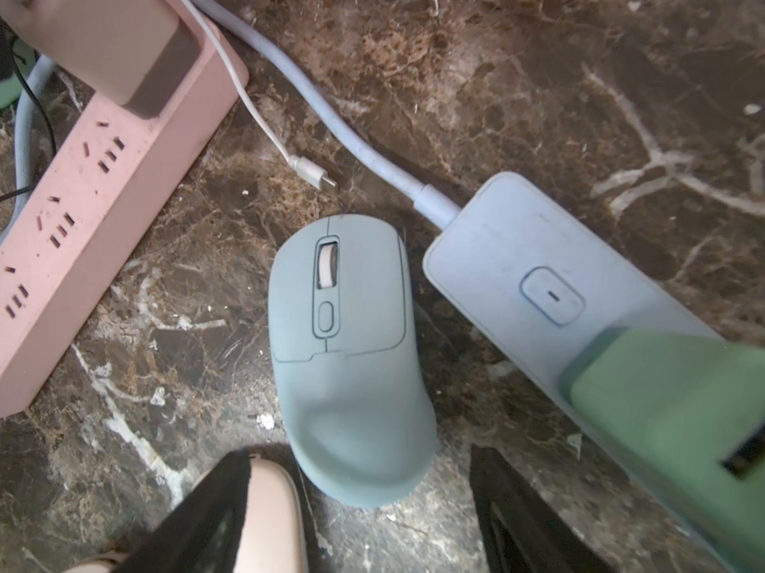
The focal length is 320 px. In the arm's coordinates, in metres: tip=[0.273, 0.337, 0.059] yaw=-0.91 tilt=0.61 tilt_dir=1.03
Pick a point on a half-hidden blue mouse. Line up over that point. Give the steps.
Half-hidden blue mouse: at (354, 400)
Spot straight below the gripper: (368, 455)
Offset right in the image ≈ -0.006 m
Offset up in the image ≈ 0.016 m
Image right, in the arm's axes = (cos(yaw), sin(yaw)) = (cos(-0.91), sin(-0.91)) = (0.614, -0.790)
Image up, in the arm's axes = (-sin(yaw), cos(yaw)) = (0.790, 0.614)
Move = offset right × image right + offset up × image up = -0.006 × (0.614, -0.790) + 0.016 × (0.790, 0.614) = (0.009, 0.015) m
Goal = tip + move = (0.273, 0.337) + (0.009, 0.015) = (0.282, 0.352) m
Length of the move = √(0.009² + 0.015²) = 0.017 m
Lined up to begin with (within 0.02 m)? 0.017 < 0.02, so yes
